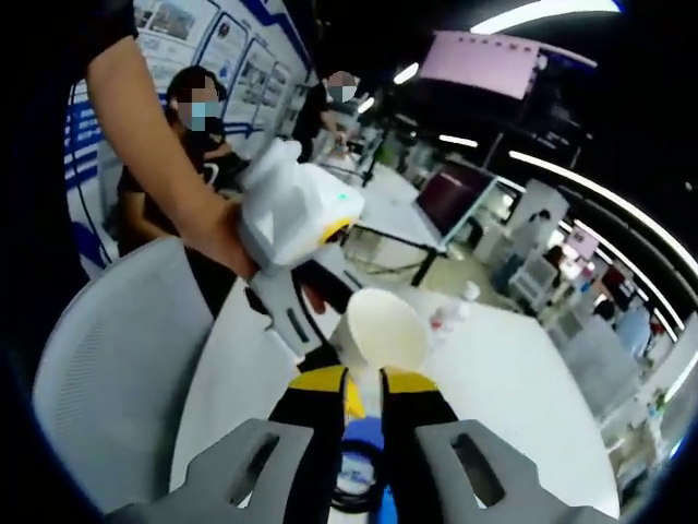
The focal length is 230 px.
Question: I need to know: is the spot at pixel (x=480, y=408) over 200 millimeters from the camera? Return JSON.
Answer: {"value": true}

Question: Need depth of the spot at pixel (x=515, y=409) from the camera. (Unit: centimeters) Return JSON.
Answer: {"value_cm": 37.3}

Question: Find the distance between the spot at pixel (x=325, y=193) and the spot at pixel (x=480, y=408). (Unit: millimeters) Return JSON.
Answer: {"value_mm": 488}

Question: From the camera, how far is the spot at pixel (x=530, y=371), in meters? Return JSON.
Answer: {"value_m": 0.514}

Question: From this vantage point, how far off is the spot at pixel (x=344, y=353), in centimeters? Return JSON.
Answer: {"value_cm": 15.0}

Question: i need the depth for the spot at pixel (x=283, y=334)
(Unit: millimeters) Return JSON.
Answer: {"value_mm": 140}

